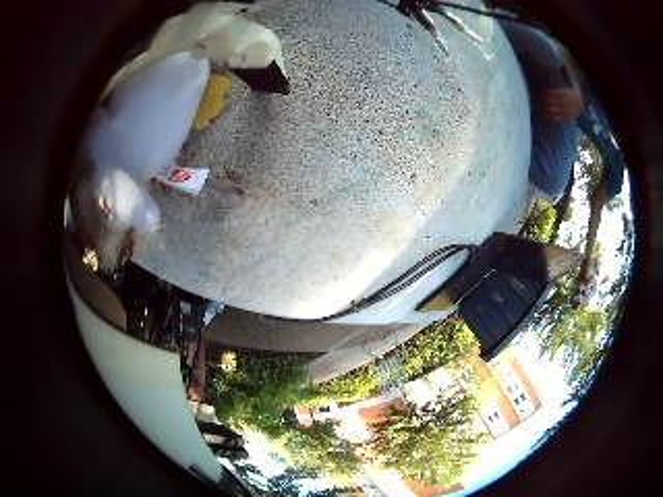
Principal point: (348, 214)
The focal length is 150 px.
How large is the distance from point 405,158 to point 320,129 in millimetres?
62

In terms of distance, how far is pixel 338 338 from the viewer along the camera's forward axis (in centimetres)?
153.5

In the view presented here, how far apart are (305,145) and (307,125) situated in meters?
0.01

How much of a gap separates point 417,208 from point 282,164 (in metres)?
0.11

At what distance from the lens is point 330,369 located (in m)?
2.66

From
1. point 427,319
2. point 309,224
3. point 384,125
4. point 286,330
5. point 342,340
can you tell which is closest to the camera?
point 384,125

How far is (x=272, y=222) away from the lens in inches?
3.79

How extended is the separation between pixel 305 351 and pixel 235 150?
82.36 inches

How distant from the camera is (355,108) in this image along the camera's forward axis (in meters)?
0.07

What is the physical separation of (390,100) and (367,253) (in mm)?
123

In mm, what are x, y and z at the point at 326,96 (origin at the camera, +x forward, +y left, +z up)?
(65, 10, 68)

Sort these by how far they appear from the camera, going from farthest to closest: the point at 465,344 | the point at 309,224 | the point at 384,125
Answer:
the point at 465,344 → the point at 309,224 → the point at 384,125

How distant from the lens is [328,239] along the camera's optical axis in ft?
0.39

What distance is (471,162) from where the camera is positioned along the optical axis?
0.13 metres

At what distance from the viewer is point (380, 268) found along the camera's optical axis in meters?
0.17

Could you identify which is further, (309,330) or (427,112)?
(309,330)

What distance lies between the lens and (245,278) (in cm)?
11.5

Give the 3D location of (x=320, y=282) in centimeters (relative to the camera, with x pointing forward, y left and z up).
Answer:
(14.8, 2.5, -5.3)

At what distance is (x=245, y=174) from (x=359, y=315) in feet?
0.81

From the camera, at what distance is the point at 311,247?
119mm

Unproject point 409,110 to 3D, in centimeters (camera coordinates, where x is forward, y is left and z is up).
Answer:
(8.1, -4.1, 7.6)

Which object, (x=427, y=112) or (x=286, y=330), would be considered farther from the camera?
(x=286, y=330)
